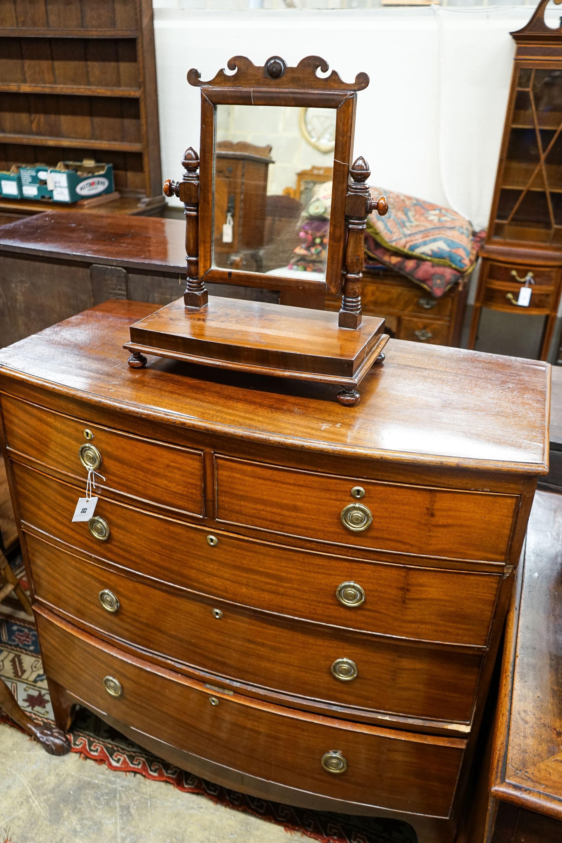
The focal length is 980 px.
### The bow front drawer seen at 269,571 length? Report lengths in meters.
1.0 meters or so.

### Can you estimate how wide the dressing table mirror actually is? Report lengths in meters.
I'd estimate 0.4 meters.

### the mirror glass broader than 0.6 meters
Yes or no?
no

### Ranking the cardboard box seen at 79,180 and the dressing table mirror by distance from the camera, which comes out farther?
The cardboard box, I'd say.

